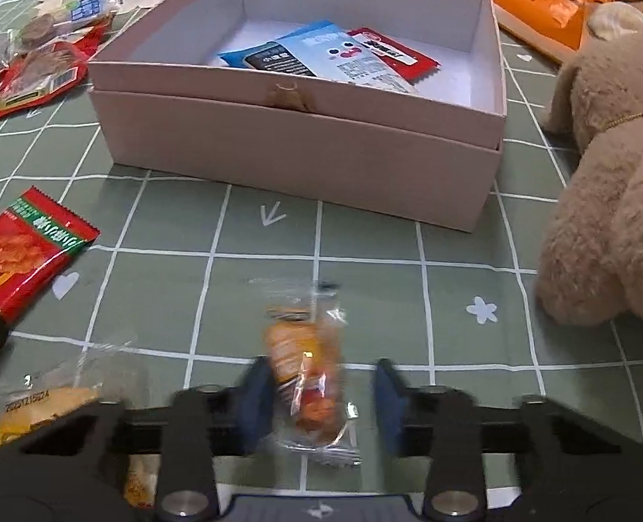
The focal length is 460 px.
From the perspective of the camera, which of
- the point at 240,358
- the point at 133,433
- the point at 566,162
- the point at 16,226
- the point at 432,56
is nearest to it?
the point at 133,433

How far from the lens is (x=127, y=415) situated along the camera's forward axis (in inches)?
3.20

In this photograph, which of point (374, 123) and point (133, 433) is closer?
point (133, 433)

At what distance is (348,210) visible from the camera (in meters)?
0.219

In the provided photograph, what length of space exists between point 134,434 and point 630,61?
10.17 inches

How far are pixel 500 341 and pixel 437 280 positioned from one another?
0.125ft

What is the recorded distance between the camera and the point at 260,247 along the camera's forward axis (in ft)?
0.672

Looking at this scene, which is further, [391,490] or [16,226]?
[16,226]

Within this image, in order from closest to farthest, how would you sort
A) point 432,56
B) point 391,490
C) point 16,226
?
point 391,490, point 16,226, point 432,56

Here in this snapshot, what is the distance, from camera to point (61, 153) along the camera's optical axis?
244 millimetres

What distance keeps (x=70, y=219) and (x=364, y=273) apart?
0.488 feet

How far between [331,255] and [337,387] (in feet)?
0.249

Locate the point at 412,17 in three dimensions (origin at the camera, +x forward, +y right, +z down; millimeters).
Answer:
(310, 69, -186)

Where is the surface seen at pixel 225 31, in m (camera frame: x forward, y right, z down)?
(0.317, -0.074, -0.177)

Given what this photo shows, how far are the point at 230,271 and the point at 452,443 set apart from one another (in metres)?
0.141

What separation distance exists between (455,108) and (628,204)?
0.075 m

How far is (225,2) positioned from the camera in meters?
0.301

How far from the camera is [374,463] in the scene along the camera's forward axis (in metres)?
0.149

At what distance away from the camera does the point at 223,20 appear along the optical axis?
0.308 metres

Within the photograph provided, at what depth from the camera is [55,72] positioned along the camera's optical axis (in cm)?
28.3

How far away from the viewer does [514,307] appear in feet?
0.616

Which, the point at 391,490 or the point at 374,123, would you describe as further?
the point at 374,123

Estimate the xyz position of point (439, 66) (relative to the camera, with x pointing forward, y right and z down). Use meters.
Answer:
(0.301, 0.085, -0.140)
